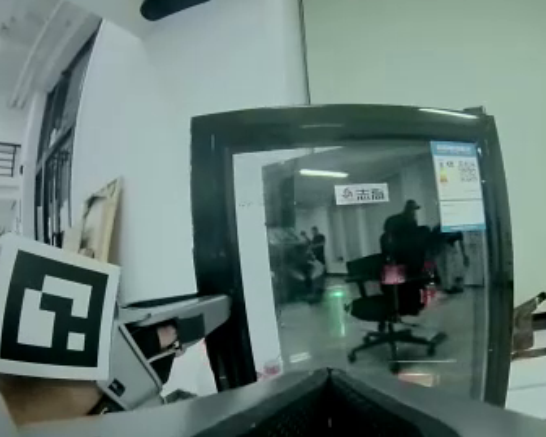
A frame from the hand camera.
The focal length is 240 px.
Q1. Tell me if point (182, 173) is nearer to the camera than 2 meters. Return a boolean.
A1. True

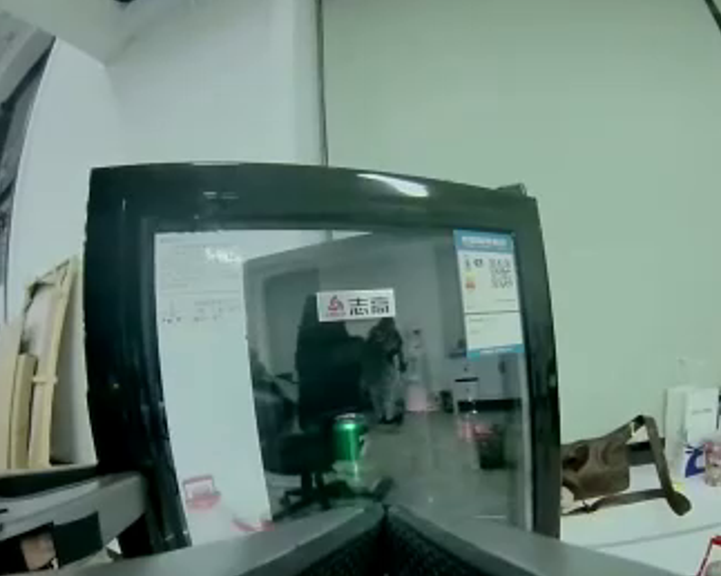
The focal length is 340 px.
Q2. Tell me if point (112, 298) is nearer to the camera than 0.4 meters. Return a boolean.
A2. True

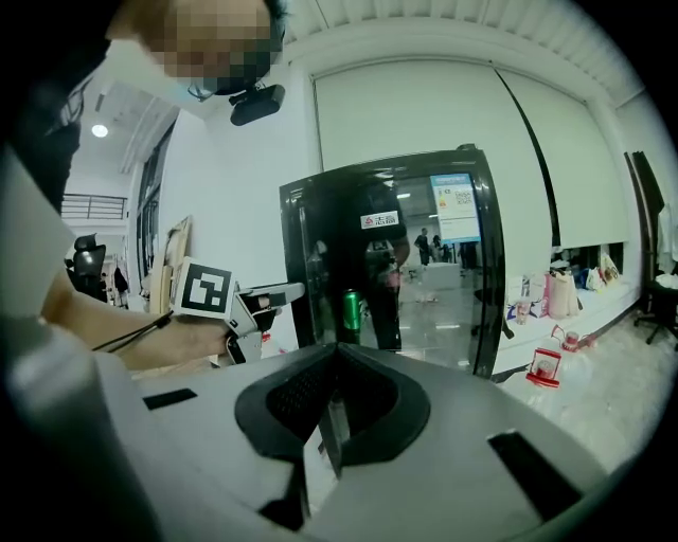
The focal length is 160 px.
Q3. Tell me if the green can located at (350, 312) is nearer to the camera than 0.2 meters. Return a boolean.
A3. False

